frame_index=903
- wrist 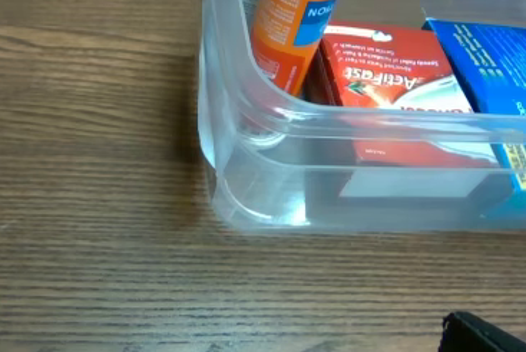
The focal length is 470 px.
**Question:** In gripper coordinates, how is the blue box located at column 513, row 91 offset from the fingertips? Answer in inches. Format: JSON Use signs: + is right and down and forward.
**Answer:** {"right_in": 5.8, "down_in": -0.2, "forward_in": 5.9}

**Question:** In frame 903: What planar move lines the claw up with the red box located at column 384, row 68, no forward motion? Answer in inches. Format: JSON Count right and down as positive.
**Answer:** {"right_in": 3.2, "down_in": -0.6}

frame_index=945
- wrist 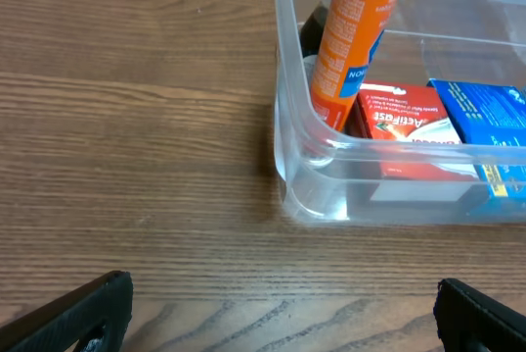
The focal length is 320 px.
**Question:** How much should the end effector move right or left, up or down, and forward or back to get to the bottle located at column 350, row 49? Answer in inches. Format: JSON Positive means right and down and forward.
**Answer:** {"right_in": 1.3, "down_in": -2.4, "forward_in": 3.9}

